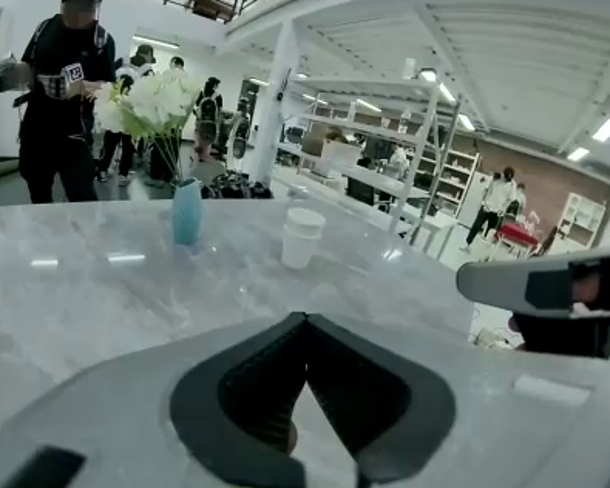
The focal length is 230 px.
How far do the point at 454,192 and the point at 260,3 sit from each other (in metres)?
5.782

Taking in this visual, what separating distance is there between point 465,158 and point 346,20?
4.467m

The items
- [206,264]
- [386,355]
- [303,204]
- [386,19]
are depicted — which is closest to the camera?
[386,355]

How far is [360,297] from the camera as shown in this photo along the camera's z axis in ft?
1.395

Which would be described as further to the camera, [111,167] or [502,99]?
[502,99]

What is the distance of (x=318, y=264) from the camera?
0.491 meters

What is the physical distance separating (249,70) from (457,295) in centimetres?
581.8

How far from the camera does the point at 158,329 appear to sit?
260 millimetres

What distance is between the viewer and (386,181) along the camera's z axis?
1995 millimetres

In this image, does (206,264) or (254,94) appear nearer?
(206,264)

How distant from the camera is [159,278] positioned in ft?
1.087

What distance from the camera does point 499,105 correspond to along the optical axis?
3203 millimetres

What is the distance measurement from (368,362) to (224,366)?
0.151ft

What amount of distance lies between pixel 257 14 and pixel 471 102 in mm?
4138

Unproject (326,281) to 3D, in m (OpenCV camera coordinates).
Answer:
(0.041, 0.072, 0.446)

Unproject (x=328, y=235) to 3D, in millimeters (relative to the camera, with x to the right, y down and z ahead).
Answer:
(63, -23, 634)

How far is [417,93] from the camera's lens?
161.3 centimetres

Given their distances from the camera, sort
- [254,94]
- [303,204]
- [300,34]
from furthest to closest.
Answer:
[254,94] → [300,34] → [303,204]

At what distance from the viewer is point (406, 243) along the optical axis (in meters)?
0.725

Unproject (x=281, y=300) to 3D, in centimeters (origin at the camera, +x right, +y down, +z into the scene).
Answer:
(-3.7, 9.0, 37.3)

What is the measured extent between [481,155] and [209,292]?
667.4 centimetres

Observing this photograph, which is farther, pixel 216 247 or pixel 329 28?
pixel 329 28

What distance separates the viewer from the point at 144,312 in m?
0.272
